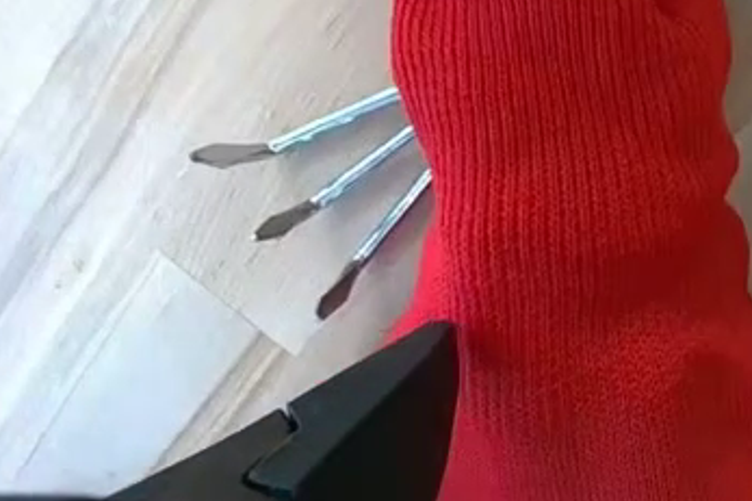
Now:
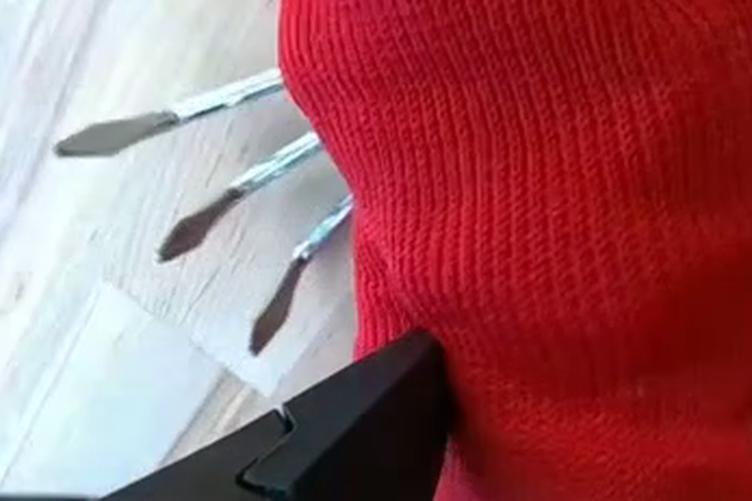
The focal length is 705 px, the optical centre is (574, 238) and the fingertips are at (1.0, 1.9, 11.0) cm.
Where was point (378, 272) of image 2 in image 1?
[450, 225]
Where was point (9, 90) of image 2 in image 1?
[100, 91]
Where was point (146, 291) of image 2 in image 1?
[197, 263]
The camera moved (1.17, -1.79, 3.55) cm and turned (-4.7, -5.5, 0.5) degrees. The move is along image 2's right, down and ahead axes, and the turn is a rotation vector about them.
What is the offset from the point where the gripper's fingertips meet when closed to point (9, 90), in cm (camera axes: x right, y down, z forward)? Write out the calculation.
Same point in image 1: (100, 91)
Lens distortion: small
Without the rotation = (100, 91) rotated by (4.7, 5.5, -0.5) degrees = (183, 44)
Parallax in x = 183 - 9 = 174 px
Pixels from centre = 183 - 574 = -391 px
Depth = (focal length × move right - pixels from centre × move ahead) / parallax = (705 × 1.17 - (-391) × 3.55) / 174 = (824.85 - (-1388.05)) / 174 = 2212.9 / 174 = 12.7 cm
Right of the camera = (x - centre x) × depth / focal length = (9 - 574) × 12.7 / 705 = -10.2 cm
Down from the camera = (y - centre y) × depth / focal length = (90 - 238) × 12.7 / 705 = -2.7 cm
Offset = (right, down, depth) - fingertips = (-10.2, -2.7, 12.7) - (1.0, 1.9, 11.0) = (-11.2, -4.6, 1.7) cm
If I closed now, would that point be between the fingertips? no
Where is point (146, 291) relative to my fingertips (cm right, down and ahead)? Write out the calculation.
Same point in image 1: (197, 263)
Lens distortion: small
Without the rotation = (197, 263) rotated by (4.7, 5.5, -0.5) degrees = (280, 208)
Parallax in x = 280 - 146 = 134 px
Pixels from centre = 280 - 574 = -294 px
Depth = (focal length × move right - pixels from centre × move ahead) / parallax = (705 × 1.17 - (-294) × 3.55) / 134 = (824.85 - (-1043.7)) / 134 = 1868.55 / 134 = 13.9 cm
Right of the camera = (x - centre x) × depth / focal length = (146 - 574) × 13.9 / 705 = -8.4 cm
Down from the camera = (y - centre y) × depth / focal length = (291 - 238) × 13.9 / 705 = 1.0 cm
Offset = (right, down, depth) - fingertips = (-8.4, 1.0, 13.9) - (1.0, 1.9, 11.0) = (-9.4, -0.9, 2.9) cm
If I closed now, would that point be between the fingertips? no
